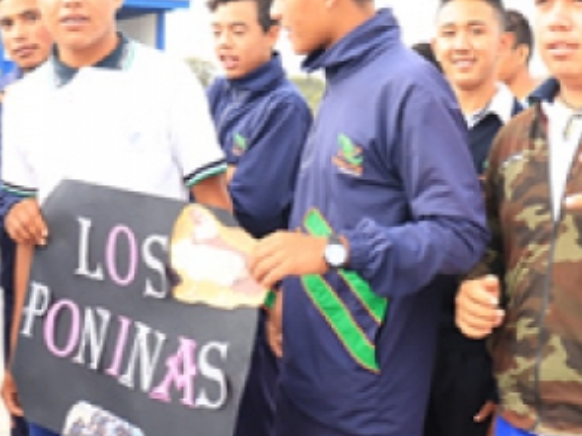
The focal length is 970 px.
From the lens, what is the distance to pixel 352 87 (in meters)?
2.53

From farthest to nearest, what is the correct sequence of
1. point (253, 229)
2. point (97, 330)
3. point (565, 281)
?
point (253, 229) > point (97, 330) > point (565, 281)

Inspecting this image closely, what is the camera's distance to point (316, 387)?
8.19 ft

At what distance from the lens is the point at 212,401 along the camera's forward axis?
2.52 metres

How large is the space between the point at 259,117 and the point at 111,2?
964 millimetres

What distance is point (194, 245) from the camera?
8.36 ft

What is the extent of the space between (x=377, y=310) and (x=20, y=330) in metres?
1.17

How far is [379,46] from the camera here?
2546mm

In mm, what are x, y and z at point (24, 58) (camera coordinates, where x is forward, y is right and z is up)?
(3982, -1083, 648)

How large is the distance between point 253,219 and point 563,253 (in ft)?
5.56

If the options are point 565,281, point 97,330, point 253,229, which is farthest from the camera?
point 253,229

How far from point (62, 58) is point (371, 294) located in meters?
1.25

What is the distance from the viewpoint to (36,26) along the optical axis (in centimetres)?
394

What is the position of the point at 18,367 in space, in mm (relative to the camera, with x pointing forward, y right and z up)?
(2925, -827, -456)

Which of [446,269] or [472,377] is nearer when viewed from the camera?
[446,269]

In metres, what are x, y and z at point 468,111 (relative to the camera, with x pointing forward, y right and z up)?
(3.49, 0.64, 0.38)

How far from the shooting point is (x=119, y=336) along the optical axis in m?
2.73

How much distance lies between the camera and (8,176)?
9.99 ft

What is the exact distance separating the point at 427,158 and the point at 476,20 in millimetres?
1371

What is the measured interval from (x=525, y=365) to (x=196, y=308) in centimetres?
87

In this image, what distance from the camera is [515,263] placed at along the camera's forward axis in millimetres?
2324

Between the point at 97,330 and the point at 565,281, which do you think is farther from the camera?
the point at 97,330

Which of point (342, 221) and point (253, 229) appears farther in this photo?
point (253, 229)
